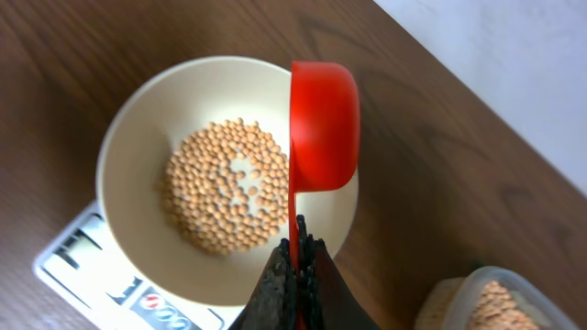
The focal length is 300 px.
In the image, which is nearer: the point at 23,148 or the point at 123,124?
the point at 123,124

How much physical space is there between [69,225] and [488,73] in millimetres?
475

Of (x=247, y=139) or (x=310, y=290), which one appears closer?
(x=310, y=290)

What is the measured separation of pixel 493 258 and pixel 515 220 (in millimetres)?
63

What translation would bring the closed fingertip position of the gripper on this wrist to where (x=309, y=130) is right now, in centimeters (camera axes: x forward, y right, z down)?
(0.5, 0.7, -4.6)

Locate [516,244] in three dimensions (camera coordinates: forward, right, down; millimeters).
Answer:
(368, 282, 101)

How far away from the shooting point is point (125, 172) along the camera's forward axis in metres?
0.193

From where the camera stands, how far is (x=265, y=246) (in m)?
0.246

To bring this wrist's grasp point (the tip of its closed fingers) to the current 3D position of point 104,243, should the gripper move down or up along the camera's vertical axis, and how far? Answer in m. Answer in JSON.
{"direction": "down", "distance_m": 0.029}

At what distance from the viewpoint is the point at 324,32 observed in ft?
1.193

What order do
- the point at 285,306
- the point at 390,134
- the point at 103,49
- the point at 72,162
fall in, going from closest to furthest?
the point at 285,306
the point at 72,162
the point at 103,49
the point at 390,134

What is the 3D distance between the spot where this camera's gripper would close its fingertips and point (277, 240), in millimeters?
158

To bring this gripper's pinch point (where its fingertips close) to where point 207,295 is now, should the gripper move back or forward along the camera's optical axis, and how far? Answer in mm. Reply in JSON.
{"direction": "forward", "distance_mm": 89}

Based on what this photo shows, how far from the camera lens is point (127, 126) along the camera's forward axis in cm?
18.9

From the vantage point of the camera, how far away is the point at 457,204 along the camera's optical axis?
1.171ft

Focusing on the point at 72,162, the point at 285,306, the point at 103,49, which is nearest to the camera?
the point at 285,306

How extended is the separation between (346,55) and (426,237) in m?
0.235

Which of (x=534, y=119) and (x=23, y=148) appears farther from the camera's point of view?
(x=534, y=119)

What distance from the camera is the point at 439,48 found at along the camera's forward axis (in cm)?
38.5

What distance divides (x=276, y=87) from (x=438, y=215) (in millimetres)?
249

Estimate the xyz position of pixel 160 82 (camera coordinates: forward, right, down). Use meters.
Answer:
(0.197, -0.086, -0.054)

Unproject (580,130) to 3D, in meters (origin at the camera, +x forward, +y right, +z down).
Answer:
(0.353, 0.346, -0.039)

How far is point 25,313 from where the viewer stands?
23.0cm

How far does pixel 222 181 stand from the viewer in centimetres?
24.7

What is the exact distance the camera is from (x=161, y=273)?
7.13 inches

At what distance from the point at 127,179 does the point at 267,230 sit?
11.3cm

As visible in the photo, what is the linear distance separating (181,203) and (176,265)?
51 millimetres
